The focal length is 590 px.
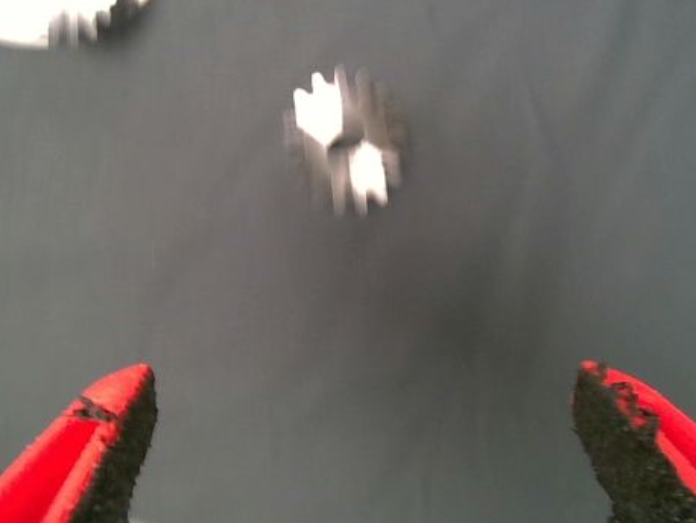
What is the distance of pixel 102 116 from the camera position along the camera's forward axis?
0.26 metres

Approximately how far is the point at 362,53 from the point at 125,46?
0.342ft

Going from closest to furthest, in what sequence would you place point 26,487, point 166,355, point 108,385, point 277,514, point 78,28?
1. point 26,487
2. point 108,385
3. point 78,28
4. point 166,355
5. point 277,514

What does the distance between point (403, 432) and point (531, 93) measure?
0.603 feet

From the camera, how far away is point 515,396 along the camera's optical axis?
1.039ft

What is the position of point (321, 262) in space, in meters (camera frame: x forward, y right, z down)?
(0.289, -0.013, 0.000)

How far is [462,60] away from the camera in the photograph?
0.841 ft

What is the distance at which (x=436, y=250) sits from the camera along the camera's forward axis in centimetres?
29.0

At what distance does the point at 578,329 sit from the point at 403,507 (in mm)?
136

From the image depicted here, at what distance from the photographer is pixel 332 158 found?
261mm

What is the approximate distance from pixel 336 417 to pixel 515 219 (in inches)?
5.42

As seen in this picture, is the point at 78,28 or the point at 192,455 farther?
the point at 192,455

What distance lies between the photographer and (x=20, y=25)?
0.760ft

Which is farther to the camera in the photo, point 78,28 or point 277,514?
point 277,514

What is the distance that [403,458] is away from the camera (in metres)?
0.32

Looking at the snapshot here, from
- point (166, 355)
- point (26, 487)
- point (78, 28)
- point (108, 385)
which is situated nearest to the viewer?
point (26, 487)

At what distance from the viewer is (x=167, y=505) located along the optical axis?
0.32 meters

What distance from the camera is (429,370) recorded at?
0.31 metres

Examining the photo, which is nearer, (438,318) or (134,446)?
(134,446)

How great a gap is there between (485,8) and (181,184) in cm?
15.8

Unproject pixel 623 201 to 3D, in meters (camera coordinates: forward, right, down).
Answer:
(0.289, 0.134, -0.030)

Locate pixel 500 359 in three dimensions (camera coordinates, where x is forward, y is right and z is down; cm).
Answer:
(31.0, 7.9, 5.0)

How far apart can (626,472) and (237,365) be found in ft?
0.78
